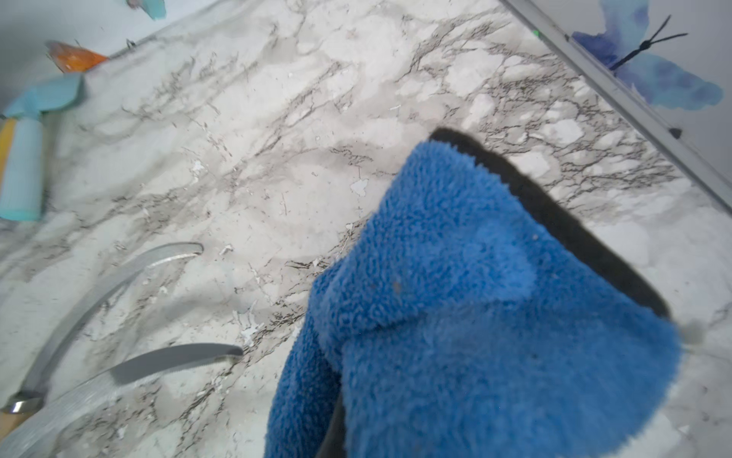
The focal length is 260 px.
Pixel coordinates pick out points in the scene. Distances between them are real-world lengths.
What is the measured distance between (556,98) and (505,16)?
101 mm

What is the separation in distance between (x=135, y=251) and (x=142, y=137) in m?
0.12

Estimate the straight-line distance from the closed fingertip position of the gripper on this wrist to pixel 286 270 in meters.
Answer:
0.13

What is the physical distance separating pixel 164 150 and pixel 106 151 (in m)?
0.07

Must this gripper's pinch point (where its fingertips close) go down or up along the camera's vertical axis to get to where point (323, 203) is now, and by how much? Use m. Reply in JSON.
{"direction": "up", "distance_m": 0.070}

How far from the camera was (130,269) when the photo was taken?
0.22 metres

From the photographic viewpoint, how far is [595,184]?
0.638 feet

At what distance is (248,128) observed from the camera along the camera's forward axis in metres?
0.26

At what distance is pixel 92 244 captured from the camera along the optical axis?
23.9 cm

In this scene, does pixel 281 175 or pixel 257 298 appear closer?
pixel 257 298

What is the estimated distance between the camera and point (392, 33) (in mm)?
267

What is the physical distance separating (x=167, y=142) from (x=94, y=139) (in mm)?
94

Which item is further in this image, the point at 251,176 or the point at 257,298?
the point at 251,176

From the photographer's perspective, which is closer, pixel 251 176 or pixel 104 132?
pixel 251 176

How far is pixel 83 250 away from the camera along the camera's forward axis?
0.781 ft

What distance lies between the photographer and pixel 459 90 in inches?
9.30

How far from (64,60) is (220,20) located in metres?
0.21

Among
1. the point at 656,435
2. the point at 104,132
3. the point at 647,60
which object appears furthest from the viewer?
the point at 104,132

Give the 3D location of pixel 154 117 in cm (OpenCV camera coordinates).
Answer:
(-23.3, -11.1, 27.8)

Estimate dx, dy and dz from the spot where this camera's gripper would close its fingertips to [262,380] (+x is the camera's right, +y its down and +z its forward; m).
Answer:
(-0.076, 0.052, 0.089)

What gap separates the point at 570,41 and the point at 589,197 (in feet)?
0.55

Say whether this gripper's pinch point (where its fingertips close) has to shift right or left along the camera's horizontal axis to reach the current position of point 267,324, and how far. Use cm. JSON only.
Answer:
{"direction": "left", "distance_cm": 7.7}

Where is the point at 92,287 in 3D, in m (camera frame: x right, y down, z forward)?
(-0.243, 0.050, 0.225)

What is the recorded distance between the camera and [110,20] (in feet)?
1.05

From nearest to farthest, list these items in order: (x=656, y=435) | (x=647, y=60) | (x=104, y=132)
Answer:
(x=656, y=435)
(x=647, y=60)
(x=104, y=132)

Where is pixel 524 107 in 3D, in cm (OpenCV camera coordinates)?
(13.6, -9.7, 22.2)

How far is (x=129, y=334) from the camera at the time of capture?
0.681ft
